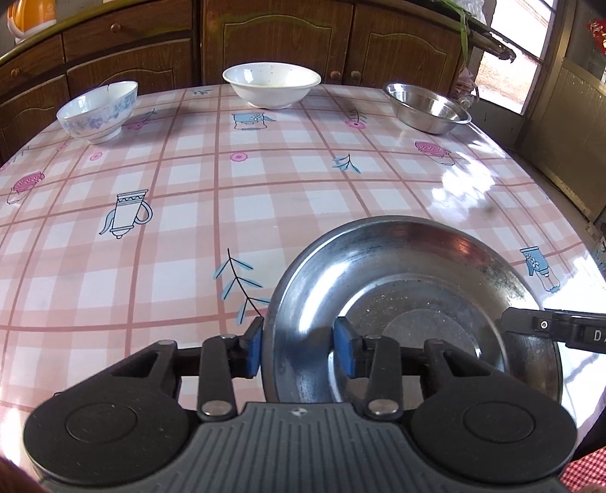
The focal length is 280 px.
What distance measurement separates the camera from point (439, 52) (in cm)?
60.1

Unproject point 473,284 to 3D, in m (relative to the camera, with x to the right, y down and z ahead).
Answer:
(0.134, 0.019, 0.189)

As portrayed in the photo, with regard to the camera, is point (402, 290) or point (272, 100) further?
point (272, 100)

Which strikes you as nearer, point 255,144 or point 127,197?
point 127,197

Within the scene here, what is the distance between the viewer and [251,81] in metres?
0.411

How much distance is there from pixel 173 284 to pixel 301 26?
2.248ft

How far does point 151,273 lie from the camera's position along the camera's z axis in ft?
0.631

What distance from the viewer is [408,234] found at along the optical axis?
0.198 meters

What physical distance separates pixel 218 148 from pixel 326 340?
25.2 centimetres

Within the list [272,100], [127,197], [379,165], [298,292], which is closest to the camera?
[298,292]

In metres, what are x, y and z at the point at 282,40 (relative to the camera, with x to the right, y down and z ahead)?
(-0.046, -0.542, 0.547)

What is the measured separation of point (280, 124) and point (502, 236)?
31.6cm

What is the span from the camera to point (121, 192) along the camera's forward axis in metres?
0.246

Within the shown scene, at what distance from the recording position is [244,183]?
266 mm

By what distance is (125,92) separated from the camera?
30.9cm

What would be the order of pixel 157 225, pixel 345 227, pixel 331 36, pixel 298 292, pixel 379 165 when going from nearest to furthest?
1. pixel 298 292
2. pixel 345 227
3. pixel 157 225
4. pixel 379 165
5. pixel 331 36

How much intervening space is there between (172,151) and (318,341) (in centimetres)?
27.5

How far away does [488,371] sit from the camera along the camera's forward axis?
7.0 centimetres

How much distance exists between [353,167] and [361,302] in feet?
0.594

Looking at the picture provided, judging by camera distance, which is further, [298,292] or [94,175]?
[94,175]

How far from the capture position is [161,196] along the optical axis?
0.246 m

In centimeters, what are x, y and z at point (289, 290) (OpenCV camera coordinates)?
(-0.6, 1.7, 15.2)

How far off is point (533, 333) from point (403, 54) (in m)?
0.793
